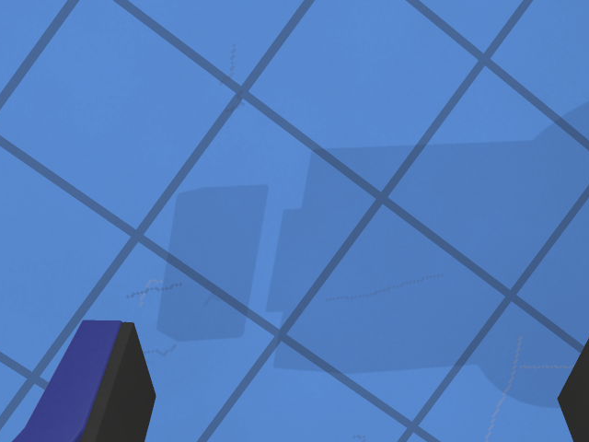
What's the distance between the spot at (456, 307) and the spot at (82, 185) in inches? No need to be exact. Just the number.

4

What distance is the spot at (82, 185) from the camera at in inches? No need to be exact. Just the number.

5

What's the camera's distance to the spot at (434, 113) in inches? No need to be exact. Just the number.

5

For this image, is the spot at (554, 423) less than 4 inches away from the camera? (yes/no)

no

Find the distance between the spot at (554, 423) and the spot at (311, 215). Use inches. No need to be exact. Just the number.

3

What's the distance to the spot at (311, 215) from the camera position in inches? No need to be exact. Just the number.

5

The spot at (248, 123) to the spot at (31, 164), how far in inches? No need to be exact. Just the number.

2

